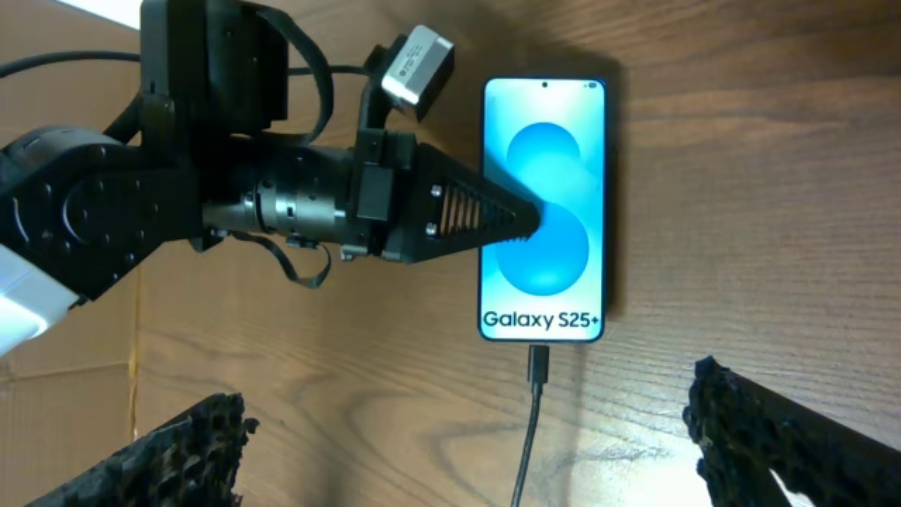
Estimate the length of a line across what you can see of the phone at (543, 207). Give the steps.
Physical size: about 15.8 cm
Edges: (541, 341), (545, 79)
Apparent size = sqrt((545 - 541)^2 + (341 - 79)^2) = 262 px
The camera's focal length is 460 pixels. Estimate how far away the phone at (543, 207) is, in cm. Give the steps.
Distance = focal length * physical size / apparent size = 460 * 15.8 / 262 = 27.7 cm
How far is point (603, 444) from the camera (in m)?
0.292
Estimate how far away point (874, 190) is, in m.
0.215
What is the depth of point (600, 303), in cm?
26.9
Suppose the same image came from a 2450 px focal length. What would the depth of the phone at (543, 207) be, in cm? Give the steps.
Distance = focal length * physical size / apparent size = 2450 * 15.8 / 262 = 147.7 cm
